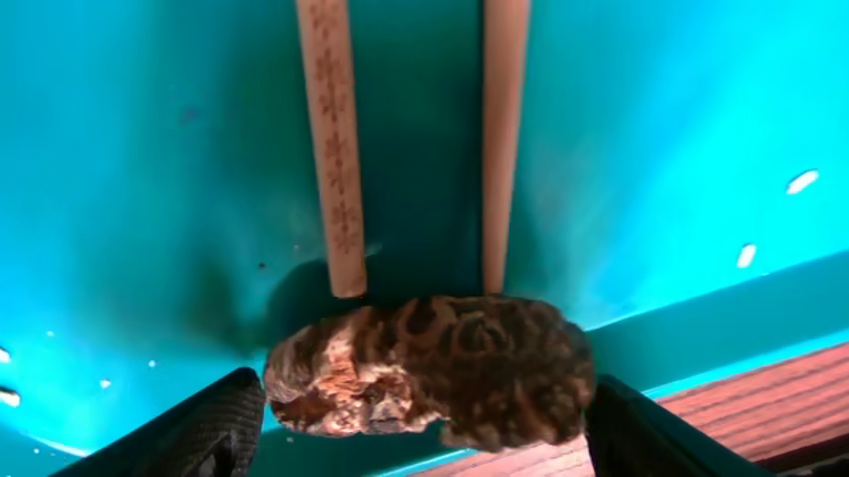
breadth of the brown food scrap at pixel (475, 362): 25 millimeters
